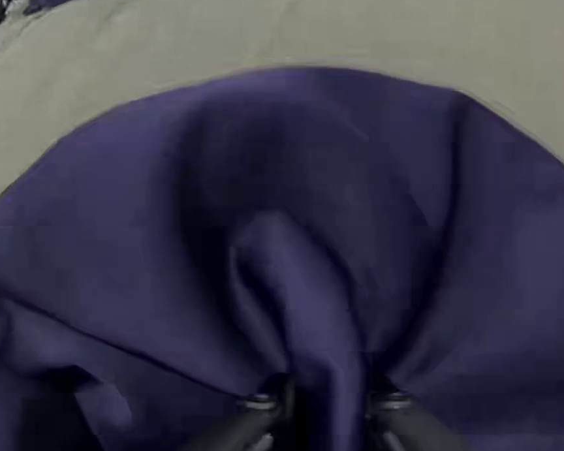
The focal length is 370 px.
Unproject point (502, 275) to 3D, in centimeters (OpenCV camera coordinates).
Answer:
(7.0, 1.6, 10.4)

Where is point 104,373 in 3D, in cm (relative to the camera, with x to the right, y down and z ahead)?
(-5.8, 4.7, 10.6)

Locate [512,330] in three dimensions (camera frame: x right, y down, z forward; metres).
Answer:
(0.071, 0.033, 0.098)

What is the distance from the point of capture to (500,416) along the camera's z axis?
0.290 feet

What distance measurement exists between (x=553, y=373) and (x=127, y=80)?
365 millimetres

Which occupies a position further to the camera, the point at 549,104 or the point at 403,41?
the point at 403,41

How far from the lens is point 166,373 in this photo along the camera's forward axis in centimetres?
10.5

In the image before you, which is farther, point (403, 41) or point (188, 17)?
point (188, 17)

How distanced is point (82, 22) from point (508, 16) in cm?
55.6

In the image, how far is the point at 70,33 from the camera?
1.370 feet

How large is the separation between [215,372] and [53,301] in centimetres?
6.4

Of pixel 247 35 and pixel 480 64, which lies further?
pixel 247 35

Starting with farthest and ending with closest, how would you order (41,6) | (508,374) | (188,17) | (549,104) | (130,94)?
(41,6), (188,17), (130,94), (549,104), (508,374)

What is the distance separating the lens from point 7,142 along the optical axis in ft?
0.958

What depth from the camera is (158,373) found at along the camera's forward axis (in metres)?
0.105

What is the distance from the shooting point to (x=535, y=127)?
0.224 metres

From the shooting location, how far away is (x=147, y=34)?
362 millimetres

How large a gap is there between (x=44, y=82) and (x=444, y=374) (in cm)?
44.8

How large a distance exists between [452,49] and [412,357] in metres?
0.297

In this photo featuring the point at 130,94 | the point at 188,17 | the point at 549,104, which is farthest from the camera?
the point at 188,17

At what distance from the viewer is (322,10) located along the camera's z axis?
1.141 feet

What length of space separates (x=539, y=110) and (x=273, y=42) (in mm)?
236

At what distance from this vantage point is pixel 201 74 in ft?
0.972
